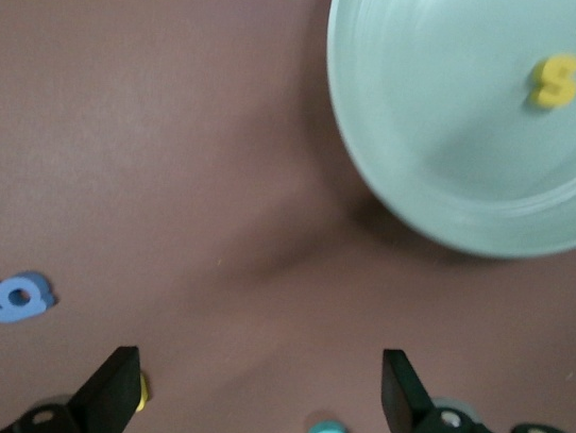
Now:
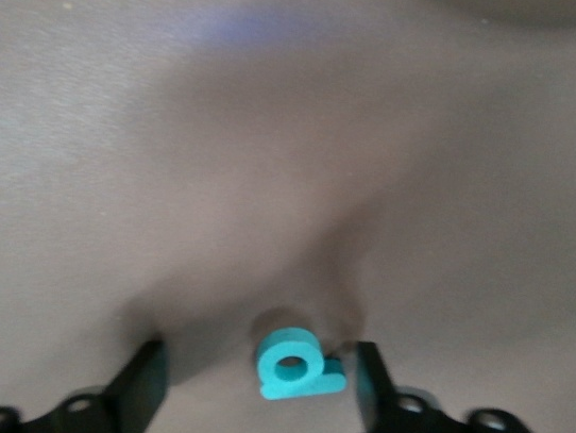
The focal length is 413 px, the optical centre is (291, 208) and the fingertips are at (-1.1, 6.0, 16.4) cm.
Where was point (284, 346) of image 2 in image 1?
out of view
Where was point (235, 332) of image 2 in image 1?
[295, 424]
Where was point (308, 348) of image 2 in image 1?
out of view
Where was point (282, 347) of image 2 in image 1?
out of view
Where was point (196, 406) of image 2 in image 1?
out of view
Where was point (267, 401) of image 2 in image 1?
out of view
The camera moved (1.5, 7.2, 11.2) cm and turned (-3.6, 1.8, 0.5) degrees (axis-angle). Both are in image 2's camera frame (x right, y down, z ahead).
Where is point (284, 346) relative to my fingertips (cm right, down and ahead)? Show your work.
Match in image 1: out of view, so can't triangulate
Estimated depth ≈ 14.4 cm
Right of the camera = (x − centre x) × depth ÷ focal length = (284 − 291) × 14.4 ÷ 413 = -0.2 cm
Down from the camera = (y − centre y) × depth ÷ focal length = (346 − 208) × 14.4 ÷ 413 = 4.8 cm
From the fingertips = (right, down, depth) − fingertips = (-0.2, 4.8, 14.4) − (-1.1, 6.0, 16.4) = (0.9, -1.2, -2.0) cm
Would closing now pinch that exact spot? maybe
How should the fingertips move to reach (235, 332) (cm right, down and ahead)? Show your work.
Match in image 1: (295, 424)
Lens distortion: small
Corrected for the turn = (295, 424) rotated by (3.6, -1.8, -0.5) degrees = (284, 392)
Disparity in y = 392 − 332 = 60 px
Pixels from centre = 392 − 208 = 184 px
Depth = (focal length × move down − pixels from centre × move ahead) ÷ disparity = (413 × 7.2 − 184 × 11.2) ÷ 60 = (2973.6 − 2060.8) ÷ 60 = 912.8 ÷ 60 = 15.2 cm
Right of the camera = (x − centre x) × depth ÷ focal length = (235 − 291) × 15.2 ÷ 413 = -2.1 cm
Down from the camera = (y − centre y) × depth ÷ focal length = (332 − 208) × 15.2 ÷ 413 = 4.6 cm
From the fingertips = (right, down, depth) − fingertips = (-2.1, 4.6, 15.2) − (-1.1, 6.0, 16.4) = (-1.0, -1.4, -1.2) cm
Would closing now pinch that exact spot? maybe
